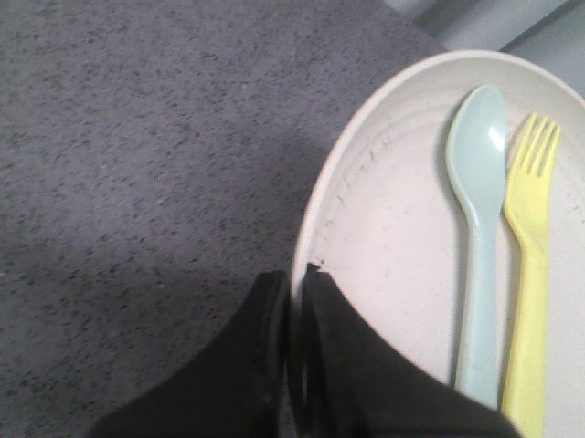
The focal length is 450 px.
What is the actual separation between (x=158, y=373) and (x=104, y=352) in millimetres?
30

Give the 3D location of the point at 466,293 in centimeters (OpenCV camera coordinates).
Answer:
(7.1, 3.9, 18.6)

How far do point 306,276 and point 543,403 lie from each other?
0.441 ft

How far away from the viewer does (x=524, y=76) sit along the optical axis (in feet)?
0.627

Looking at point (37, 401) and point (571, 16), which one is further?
point (571, 16)

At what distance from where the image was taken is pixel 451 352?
7.02 inches

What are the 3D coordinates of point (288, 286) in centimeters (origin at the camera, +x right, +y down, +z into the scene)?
(-0.1, 2.4, 12.2)

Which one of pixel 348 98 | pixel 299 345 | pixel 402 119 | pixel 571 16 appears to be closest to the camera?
pixel 299 345

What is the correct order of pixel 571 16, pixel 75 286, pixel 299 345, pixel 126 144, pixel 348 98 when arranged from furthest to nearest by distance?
1. pixel 571 16
2. pixel 348 98
3. pixel 126 144
4. pixel 75 286
5. pixel 299 345

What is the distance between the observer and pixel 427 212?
0.184 m

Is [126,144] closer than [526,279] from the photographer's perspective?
No

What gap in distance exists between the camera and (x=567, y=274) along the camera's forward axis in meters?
0.210

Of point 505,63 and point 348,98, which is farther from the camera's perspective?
point 348,98

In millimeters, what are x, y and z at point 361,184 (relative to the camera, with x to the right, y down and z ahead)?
(25, -5, 167)

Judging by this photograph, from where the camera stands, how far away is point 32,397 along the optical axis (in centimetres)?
20.7

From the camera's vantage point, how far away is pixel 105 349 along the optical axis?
229 mm

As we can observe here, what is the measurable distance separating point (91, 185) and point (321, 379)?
215 mm

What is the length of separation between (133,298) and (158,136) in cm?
10.3

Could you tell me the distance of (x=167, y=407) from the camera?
0.060 metres

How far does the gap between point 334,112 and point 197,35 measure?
0.123m

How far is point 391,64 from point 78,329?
13.89 inches

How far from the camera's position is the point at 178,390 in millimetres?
65

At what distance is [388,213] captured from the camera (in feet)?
0.568
